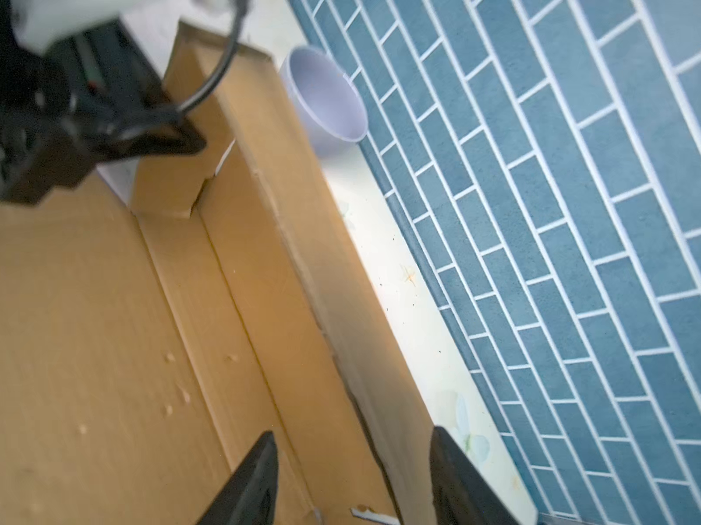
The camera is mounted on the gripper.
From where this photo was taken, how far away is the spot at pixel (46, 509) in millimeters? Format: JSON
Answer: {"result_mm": 164}
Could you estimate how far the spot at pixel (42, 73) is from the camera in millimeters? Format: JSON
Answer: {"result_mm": 112}
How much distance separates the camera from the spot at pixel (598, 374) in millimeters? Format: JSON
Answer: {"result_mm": 420}
